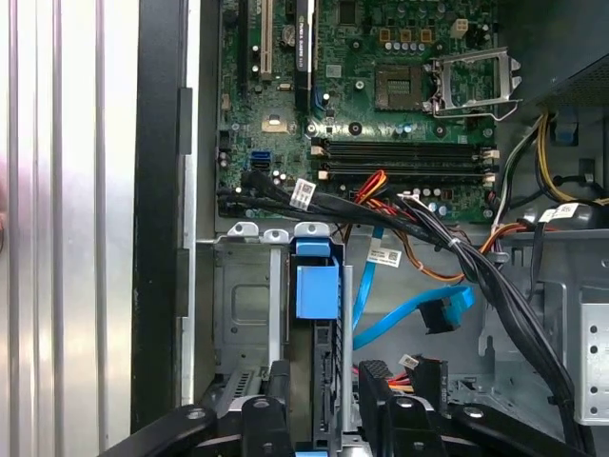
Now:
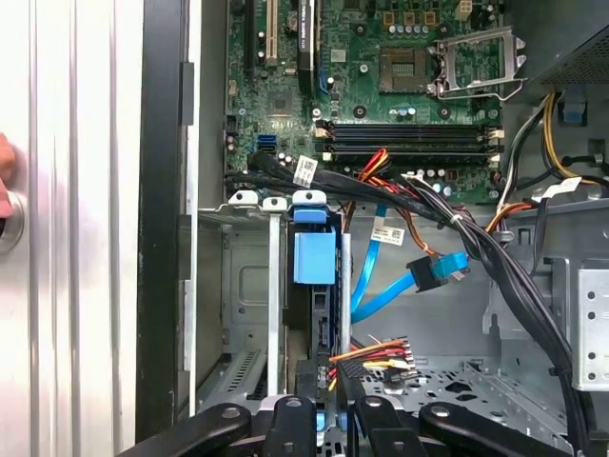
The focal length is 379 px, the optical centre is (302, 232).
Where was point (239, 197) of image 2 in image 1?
[238, 229]
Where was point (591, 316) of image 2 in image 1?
[593, 350]
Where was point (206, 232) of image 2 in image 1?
[198, 253]
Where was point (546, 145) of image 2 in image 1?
[540, 165]
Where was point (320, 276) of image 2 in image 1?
[323, 311]
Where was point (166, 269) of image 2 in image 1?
[163, 307]
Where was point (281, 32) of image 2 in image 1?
[275, 46]
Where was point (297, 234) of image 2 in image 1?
[299, 268]
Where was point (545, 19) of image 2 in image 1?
[541, 42]
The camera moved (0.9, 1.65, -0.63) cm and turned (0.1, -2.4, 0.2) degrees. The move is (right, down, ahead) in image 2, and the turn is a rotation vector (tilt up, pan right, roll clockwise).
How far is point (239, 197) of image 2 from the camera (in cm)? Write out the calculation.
Same point in image 1: (238, 229)
Lens distortion: small
With the camera's turn undone = (238, 229) rotated by (-0.1, 2.4, -0.2) degrees = (254, 230)
Shift in y = 230 - 197 = 33 px
Pixels from centre = 230 - 232 = -2 px
Depth = (focal length * move down - pixels from centre * move ahead) / shift = (379 * 1.65 - (-2) * (-0.63)) / 33 = (625.35 - 1.26) / 33 = 624.09 / 33 = 18.9 cm
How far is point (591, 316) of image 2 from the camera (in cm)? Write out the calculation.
Same point in image 1: (593, 350)
Lens distortion: small
With the camera's turn undone = (593, 350) rotated by (-0.1, 2.4, -0.2) degrees = (620, 354)
Shift in y = 354 - 316 = 38 px
Pixels from centre = 354 - 232 = 122 px
Depth = (focal length * move down - pixels from centre * move ahead) / shift = (379 * 1.65 - 122 * (-0.63)) / 38 = (625.35 - (-76.86)) / 38 = 702.21 / 38 = 18.5 cm
